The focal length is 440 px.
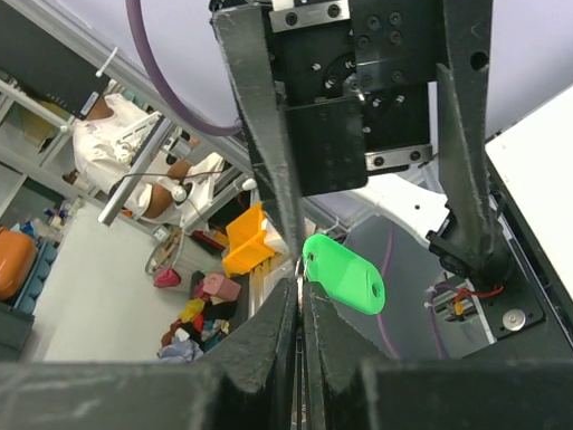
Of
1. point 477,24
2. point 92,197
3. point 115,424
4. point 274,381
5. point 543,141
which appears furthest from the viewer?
point 92,197

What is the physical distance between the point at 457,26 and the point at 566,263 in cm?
49.8

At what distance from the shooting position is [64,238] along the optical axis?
2.511 m

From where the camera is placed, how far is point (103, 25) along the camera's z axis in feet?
2.140

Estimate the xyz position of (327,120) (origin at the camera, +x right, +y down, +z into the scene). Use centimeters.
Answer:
(1.8, -4.1, 19.2)

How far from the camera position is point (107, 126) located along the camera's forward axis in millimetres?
1454

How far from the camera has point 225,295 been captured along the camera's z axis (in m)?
2.566

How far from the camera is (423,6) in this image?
0.591ft

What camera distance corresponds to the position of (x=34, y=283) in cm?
222.5

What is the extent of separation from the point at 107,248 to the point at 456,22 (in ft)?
8.955

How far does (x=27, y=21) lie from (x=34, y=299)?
1.777 meters

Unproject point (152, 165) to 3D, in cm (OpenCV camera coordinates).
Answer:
(-30.8, -11.3, 103.5)

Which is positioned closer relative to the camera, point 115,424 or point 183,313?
point 115,424

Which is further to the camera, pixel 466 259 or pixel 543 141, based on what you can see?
pixel 543 141

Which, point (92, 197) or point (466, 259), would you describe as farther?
point (92, 197)

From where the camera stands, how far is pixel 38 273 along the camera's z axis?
89.94 inches

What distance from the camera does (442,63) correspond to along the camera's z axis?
18.5 centimetres

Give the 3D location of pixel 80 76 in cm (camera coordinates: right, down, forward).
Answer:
(-36.7, -24.7, 81.0)

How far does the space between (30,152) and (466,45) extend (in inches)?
118.76

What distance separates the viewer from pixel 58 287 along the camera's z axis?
2.292m

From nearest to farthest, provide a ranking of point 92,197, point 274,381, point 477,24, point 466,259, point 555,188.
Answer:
point 274,381 → point 477,24 → point 466,259 → point 555,188 → point 92,197

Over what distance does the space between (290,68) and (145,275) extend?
106.61 inches

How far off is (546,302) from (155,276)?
2.454 metres
